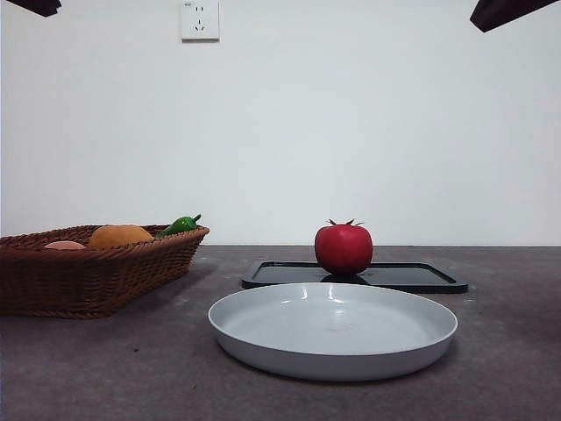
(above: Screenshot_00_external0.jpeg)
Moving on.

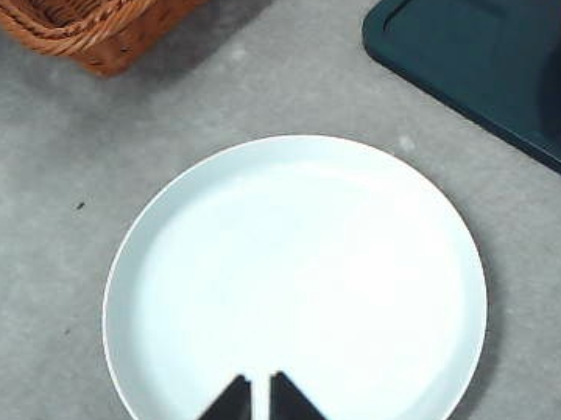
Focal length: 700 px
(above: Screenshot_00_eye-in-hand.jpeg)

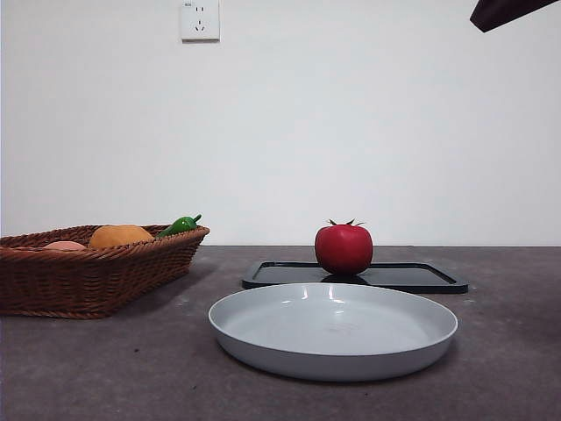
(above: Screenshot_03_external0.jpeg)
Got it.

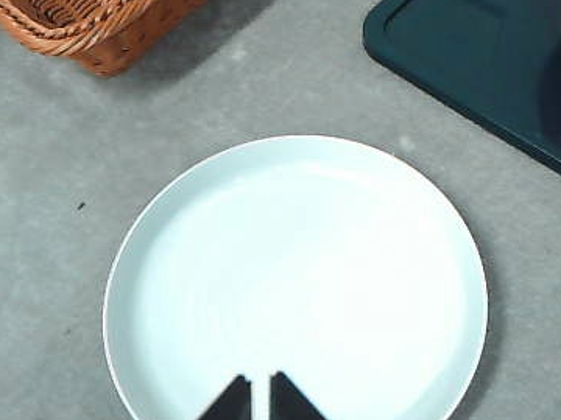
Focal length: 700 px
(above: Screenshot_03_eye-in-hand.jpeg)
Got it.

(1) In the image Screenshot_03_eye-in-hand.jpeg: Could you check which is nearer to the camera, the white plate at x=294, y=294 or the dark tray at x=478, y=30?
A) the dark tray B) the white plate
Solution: B
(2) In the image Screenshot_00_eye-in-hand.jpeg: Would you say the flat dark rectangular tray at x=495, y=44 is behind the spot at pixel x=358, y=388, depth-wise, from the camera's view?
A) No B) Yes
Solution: B
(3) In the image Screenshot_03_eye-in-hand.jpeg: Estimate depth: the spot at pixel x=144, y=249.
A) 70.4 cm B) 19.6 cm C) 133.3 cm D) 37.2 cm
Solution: D
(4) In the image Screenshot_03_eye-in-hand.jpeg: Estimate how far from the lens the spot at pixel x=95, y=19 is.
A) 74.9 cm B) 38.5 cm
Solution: B
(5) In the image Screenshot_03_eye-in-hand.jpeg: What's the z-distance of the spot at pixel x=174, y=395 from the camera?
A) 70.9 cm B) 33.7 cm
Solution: B
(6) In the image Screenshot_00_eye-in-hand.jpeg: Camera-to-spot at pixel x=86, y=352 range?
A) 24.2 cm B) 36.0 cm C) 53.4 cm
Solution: B
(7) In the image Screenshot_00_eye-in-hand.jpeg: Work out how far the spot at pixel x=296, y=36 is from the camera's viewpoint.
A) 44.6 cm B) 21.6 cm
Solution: A
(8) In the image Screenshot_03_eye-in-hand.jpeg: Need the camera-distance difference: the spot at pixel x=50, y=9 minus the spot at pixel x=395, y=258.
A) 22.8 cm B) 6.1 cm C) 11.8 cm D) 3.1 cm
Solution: C
